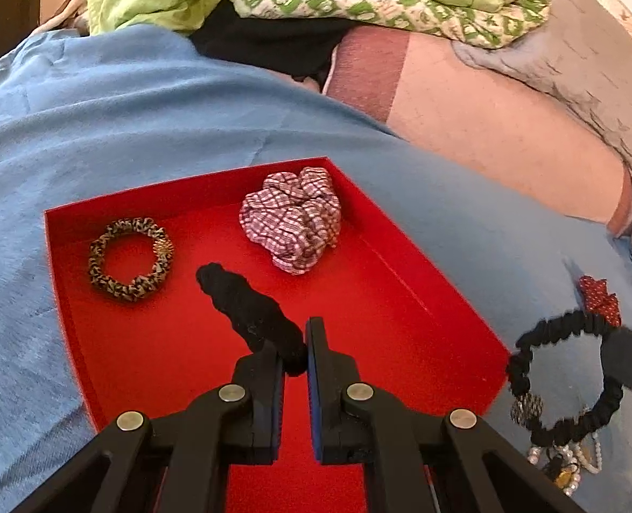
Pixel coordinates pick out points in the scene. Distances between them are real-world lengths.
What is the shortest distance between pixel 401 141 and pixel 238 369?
466mm

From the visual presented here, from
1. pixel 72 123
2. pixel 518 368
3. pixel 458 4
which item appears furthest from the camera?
pixel 458 4

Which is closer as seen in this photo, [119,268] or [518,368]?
[518,368]

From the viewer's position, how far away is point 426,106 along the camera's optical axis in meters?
0.48

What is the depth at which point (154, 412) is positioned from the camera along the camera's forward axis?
140mm

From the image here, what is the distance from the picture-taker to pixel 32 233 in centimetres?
16.8

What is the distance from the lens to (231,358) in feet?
0.58

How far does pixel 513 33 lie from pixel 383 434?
0.63 metres

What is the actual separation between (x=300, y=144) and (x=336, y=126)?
0.325 ft

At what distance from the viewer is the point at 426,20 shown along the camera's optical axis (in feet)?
1.33

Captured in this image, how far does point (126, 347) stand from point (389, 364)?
16.2 cm

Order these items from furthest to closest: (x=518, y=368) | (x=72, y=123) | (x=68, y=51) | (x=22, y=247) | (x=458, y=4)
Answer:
(x=458, y=4) > (x=68, y=51) > (x=72, y=123) > (x=22, y=247) > (x=518, y=368)

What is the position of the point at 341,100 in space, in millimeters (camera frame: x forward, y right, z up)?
(501, 45, 255)

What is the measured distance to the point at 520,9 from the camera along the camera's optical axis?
36.8cm

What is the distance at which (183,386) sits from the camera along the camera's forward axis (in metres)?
0.16

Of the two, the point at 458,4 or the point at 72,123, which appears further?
the point at 458,4

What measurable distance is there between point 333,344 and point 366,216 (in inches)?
4.57

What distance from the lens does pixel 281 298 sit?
21.4 cm

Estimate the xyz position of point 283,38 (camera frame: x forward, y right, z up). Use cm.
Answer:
(45.6, -4.8, 35.6)

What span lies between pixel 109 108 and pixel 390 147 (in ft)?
1.19

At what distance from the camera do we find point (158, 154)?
0.26 metres

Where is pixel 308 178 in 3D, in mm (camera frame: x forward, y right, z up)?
(253, -6, 61)

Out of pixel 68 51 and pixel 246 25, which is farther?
pixel 246 25
